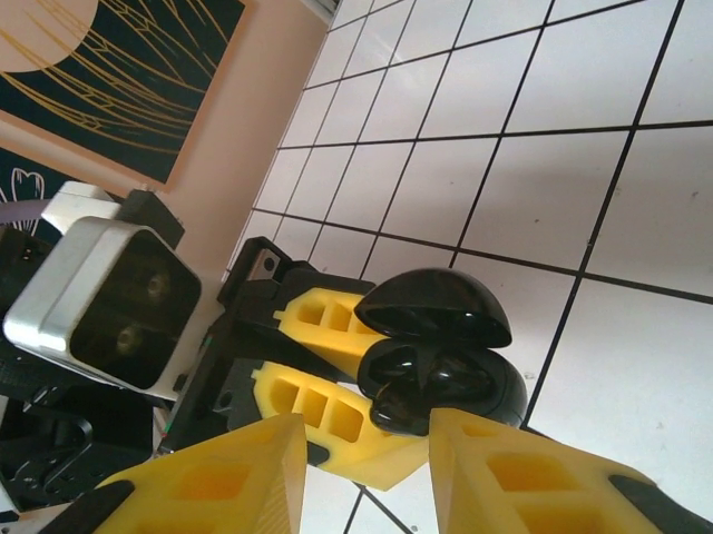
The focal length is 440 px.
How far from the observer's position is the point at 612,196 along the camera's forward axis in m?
0.272

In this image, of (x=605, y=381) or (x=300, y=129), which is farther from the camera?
(x=300, y=129)

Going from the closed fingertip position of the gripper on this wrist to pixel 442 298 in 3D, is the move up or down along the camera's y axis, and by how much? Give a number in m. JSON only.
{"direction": "up", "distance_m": 0.027}

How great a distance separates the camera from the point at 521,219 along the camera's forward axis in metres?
0.314

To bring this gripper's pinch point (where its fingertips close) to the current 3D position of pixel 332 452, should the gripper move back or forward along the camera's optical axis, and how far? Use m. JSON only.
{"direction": "forward", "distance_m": 0.038}

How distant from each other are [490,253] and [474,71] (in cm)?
18.8

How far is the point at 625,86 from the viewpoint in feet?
0.949

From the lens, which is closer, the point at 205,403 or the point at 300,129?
the point at 205,403

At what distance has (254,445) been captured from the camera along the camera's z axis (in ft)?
0.245

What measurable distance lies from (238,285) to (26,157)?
549 mm

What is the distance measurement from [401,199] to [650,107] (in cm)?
20.6

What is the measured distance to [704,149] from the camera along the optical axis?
0.795 feet

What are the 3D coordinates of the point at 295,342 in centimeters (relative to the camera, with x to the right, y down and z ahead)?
(-2.3, 2.6, 16.4)

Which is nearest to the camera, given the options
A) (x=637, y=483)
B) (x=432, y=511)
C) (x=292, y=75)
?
(x=637, y=483)

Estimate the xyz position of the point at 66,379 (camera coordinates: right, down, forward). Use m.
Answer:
(-0.139, 0.052, 0.210)

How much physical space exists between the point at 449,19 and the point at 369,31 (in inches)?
6.19

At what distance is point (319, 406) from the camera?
14.2 cm

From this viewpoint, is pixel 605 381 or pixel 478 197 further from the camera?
pixel 478 197

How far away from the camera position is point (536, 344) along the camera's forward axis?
0.907 ft

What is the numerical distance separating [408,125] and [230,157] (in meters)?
0.361

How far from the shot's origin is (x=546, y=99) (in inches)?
13.09

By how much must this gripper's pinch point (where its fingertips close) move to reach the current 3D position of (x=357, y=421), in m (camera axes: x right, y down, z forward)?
(-0.002, 0.012, 0.044)

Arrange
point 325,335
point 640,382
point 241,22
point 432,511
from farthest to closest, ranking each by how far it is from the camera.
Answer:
point 241,22 > point 432,511 > point 640,382 > point 325,335

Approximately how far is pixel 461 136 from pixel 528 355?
0.205m

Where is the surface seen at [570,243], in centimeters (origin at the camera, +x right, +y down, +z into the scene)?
(13.8, -1.8, 28.2)

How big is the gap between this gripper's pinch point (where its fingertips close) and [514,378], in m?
0.045

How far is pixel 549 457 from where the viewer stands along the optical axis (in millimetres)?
68
